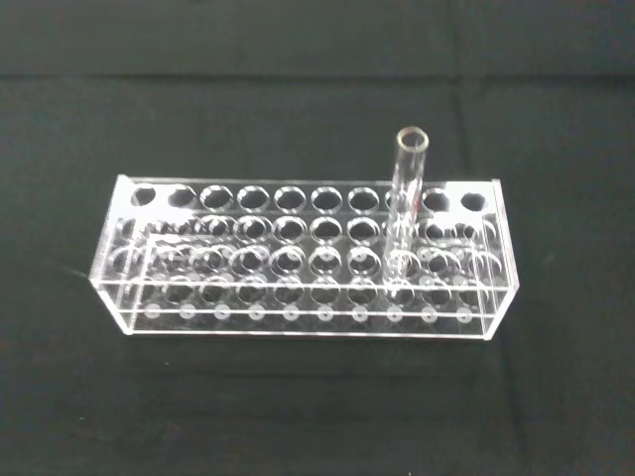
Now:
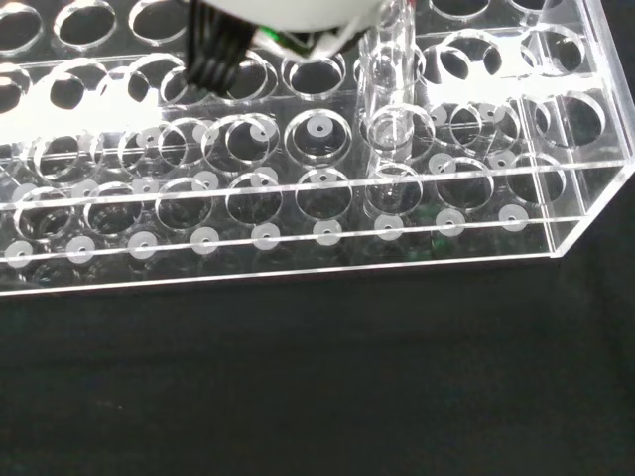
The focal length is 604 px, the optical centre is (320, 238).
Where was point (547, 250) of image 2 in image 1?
[481, 334]
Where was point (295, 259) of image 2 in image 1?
[339, 327]
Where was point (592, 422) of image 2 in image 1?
[499, 430]
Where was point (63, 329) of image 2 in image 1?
[206, 354]
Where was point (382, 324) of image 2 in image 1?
[387, 367]
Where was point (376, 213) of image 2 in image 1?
[388, 304]
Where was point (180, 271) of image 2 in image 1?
[274, 327]
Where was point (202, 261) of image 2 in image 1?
[287, 322]
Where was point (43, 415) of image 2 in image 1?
[194, 400]
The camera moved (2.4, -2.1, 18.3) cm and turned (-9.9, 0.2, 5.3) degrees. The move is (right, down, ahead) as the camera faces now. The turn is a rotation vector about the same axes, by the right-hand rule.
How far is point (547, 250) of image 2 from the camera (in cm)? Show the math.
Same point in image 1: (481, 334)
Lens distortion: small
Without the rotation = (481, 334) rotated by (9.9, -0.2, -5.3) degrees = (480, 214)
Disparity in x = 480 - 547 = -67 px
Pixels from centre = 480 - 320 = 160 px
Depth = (focal length * move right - pixels from centre * move ahead) / disparity = (604 * 2.4 - 160 * 18.3) / (-67) = (1449.6 - 2928) / (-67) = -1478.4 / (-67) = 22.1 cm
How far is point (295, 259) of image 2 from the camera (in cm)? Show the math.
Same point in image 1: (339, 327)
Lens distortion: small
Without the rotation = (339, 327) rotated by (9.9, -0.2, -5.3) degrees = (340, 220)
Disparity in x = 340 - 295 = 45 px
Pixels from centre = 340 - 320 = 20 px
Depth = (focal length * move right - pixels from centre * move ahead) / disparity = (604 * 2.4 - 20 * 18.3) / 45 = (1449.6 - 366) / 45 = 1083.6 / 45 = 24.1 cm
